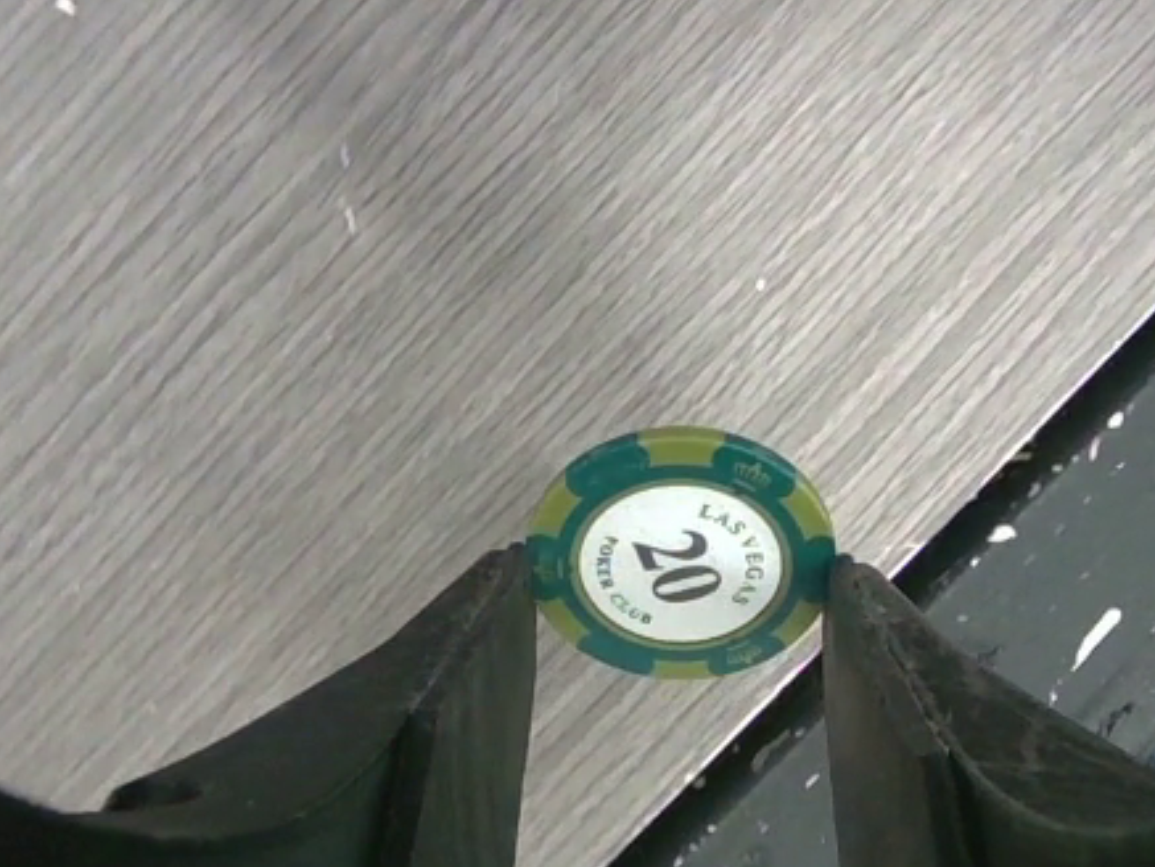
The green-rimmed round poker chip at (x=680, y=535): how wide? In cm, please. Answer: 3.8 centimetres.
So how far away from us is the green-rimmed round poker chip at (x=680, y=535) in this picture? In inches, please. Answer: 5.6 inches.
